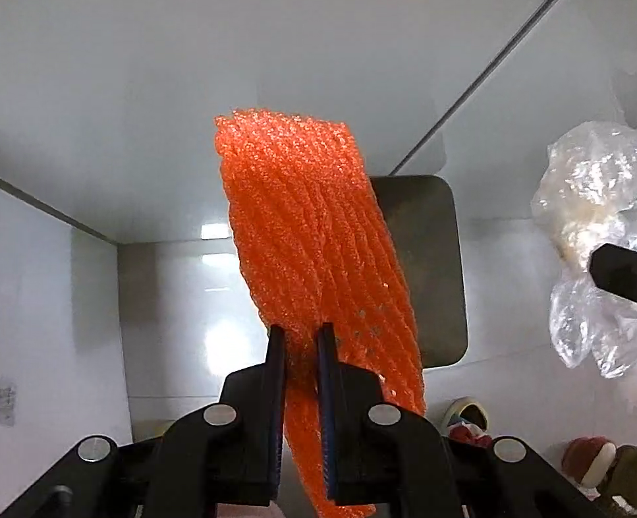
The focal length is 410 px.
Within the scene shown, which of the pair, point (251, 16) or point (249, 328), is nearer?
point (251, 16)

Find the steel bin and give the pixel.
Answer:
(425, 272)

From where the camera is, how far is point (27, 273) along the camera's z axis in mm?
330

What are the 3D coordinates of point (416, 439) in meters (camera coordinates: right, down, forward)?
(0.019, 0.035, 0.071)

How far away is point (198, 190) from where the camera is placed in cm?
39.2

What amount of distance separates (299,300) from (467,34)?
151 millimetres

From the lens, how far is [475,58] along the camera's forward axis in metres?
0.187

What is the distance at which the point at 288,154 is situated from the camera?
12.8 centimetres

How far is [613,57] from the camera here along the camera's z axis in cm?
16.8

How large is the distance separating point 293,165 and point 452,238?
0.967ft

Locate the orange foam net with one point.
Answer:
[316, 246]

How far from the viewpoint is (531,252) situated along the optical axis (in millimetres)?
772

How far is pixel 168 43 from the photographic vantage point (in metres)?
0.157

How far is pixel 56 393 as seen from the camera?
1.188 ft

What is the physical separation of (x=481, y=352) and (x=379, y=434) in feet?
2.435

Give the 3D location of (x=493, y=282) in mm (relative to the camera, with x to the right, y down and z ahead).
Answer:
(346, 49, 751)

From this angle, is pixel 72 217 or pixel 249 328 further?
pixel 249 328

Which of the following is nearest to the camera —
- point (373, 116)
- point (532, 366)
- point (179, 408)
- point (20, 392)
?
point (373, 116)

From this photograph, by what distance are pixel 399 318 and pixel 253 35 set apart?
136 millimetres
